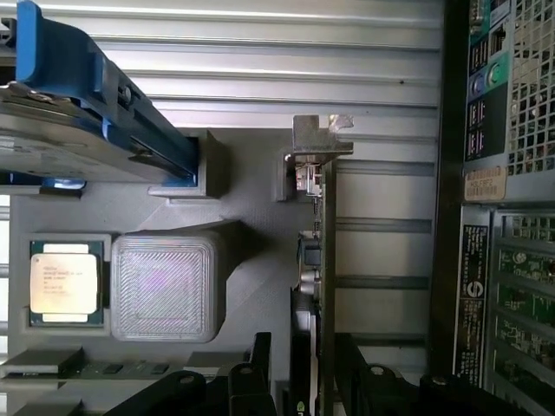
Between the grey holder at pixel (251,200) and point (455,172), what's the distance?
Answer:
Best guess: 0.132 metres.
